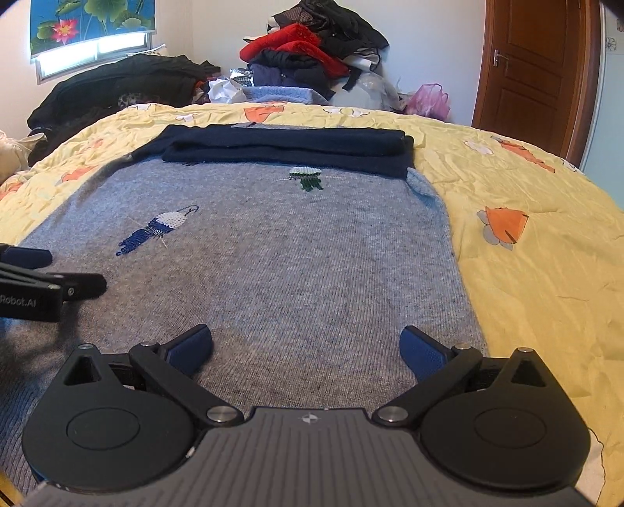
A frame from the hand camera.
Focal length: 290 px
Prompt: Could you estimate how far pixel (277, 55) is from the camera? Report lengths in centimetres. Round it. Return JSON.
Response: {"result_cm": 142}

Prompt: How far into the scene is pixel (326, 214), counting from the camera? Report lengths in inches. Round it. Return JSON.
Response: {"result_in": 9}

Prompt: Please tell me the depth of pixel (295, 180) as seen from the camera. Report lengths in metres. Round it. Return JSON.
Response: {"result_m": 0.29}

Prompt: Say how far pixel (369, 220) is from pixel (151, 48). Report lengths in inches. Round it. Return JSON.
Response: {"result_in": 113}

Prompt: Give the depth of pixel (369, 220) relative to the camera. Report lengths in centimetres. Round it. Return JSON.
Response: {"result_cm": 23}

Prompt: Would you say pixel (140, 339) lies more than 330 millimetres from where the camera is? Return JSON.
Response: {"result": false}

